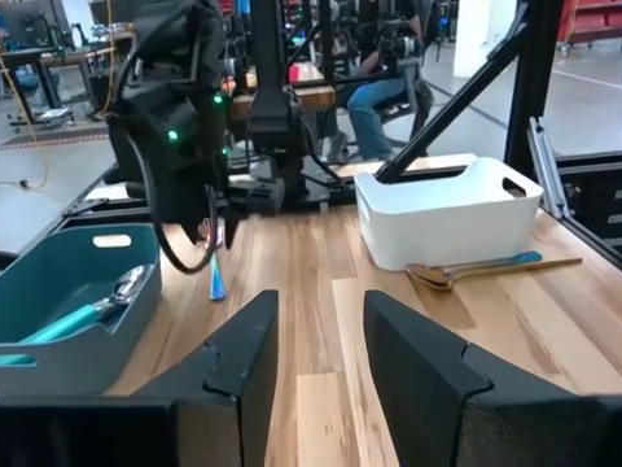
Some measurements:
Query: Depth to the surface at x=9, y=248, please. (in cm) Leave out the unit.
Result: 257.4
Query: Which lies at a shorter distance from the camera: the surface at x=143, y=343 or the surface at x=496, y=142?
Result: surface at x=143, y=343
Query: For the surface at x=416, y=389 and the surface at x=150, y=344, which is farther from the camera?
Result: surface at x=150, y=344
